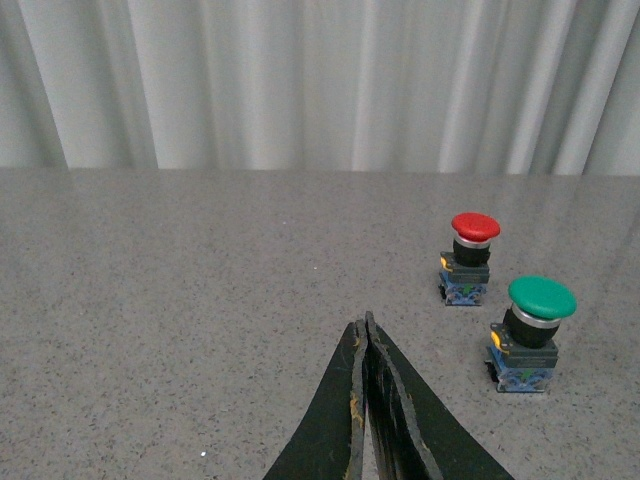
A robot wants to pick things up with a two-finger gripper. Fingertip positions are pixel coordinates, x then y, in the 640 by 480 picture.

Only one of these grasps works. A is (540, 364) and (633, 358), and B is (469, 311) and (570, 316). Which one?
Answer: B

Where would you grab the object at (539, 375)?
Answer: [[482, 313], [582, 349]]

